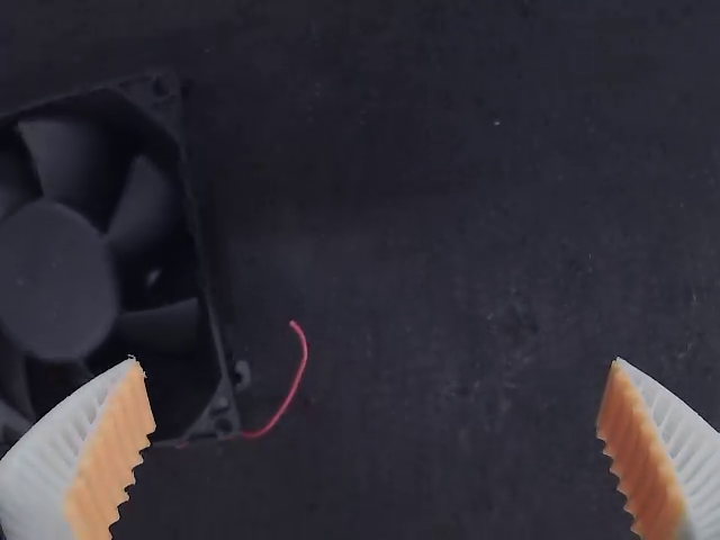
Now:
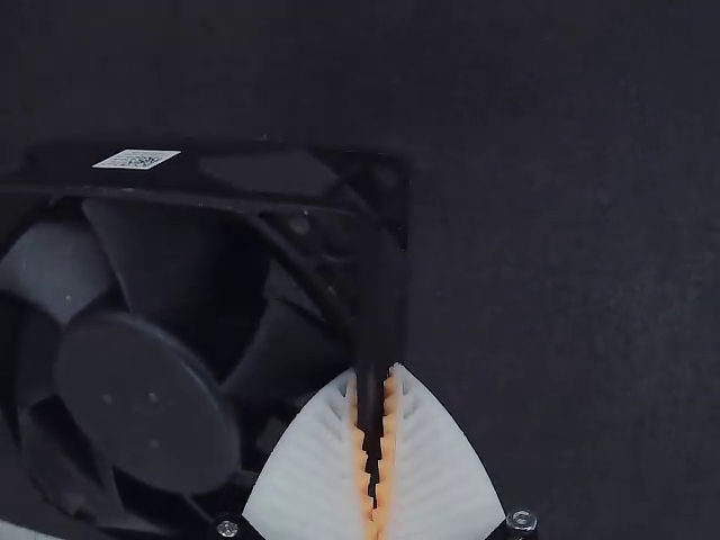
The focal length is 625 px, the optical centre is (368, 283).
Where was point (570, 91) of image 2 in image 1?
[345, 158]
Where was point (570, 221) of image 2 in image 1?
[341, 321]
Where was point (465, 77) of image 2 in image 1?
[210, 144]
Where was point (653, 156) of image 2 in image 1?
[454, 238]
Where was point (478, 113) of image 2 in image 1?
[224, 190]
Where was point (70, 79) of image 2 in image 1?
out of view
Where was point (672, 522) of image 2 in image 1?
out of view
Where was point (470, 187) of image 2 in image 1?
[214, 282]
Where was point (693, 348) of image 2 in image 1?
[508, 457]
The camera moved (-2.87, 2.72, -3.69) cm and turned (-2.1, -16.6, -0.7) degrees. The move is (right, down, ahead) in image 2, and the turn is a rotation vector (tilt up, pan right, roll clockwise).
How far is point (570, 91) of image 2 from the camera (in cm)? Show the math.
In image 1: (345, 158)
Lens distortion: too large to triangulate
Estimated depth ~ 19.8 cm
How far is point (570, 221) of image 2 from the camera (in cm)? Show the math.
In image 1: (341, 321)
Lens distortion: too large to triangulate
Estimated depth ~ 21.3 cm
